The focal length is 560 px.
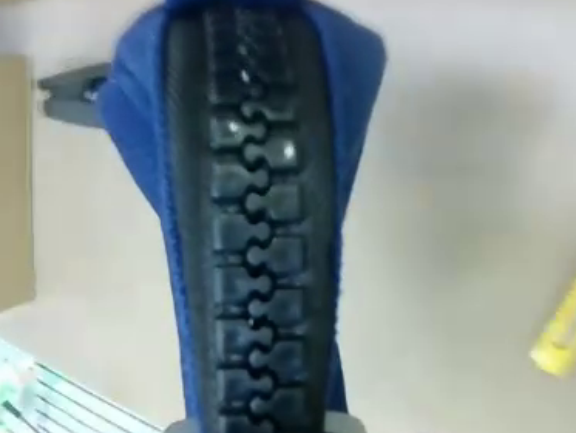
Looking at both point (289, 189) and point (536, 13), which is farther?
point (536, 13)

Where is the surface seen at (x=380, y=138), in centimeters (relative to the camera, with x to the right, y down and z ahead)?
(5.8, -4.9, 34.5)

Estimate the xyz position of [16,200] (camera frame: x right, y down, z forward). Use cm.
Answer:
(-24.7, -1.7, 46.7)

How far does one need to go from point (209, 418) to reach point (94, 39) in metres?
0.41

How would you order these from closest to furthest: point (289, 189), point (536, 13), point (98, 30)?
point (289, 189) < point (536, 13) < point (98, 30)

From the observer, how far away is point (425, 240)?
343 mm

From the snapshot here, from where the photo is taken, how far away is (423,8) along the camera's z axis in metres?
0.32

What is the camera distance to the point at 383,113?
0.34 metres

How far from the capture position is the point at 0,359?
0.74 meters

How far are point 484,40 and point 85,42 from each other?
1.021 feet

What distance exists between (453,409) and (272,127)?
1.076ft

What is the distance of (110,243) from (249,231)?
15.69 inches

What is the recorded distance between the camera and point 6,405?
739 millimetres

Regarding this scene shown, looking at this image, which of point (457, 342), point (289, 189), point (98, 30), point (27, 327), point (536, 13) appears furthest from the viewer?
point (27, 327)

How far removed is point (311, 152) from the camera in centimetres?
8.0

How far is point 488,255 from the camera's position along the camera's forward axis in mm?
327

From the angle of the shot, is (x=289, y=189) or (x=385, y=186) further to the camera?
(x=385, y=186)

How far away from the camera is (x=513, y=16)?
297 mm

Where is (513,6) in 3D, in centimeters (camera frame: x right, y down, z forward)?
(13.4, -12.3, 29.6)

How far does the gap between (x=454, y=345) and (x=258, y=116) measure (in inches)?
12.02

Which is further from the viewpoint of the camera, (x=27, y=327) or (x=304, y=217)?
(x=27, y=327)

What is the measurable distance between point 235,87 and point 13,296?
0.48 meters

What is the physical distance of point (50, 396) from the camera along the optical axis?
0.74 meters
